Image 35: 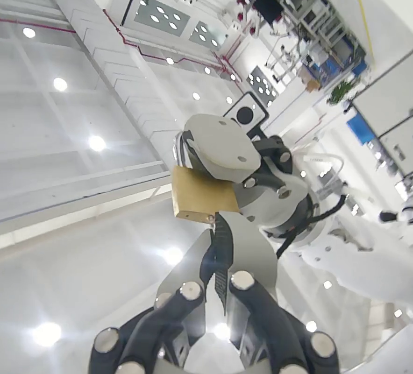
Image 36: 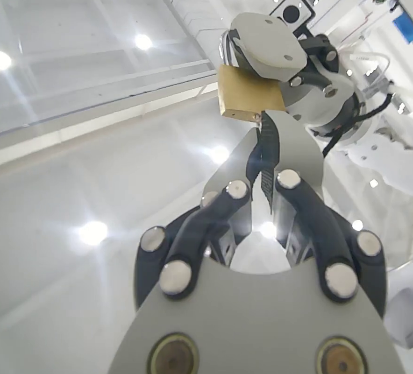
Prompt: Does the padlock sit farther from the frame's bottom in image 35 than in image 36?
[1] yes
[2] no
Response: [2] no

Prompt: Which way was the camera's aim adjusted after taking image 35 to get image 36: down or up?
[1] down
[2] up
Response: [1] down

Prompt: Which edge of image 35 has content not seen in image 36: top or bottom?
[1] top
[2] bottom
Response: [1] top

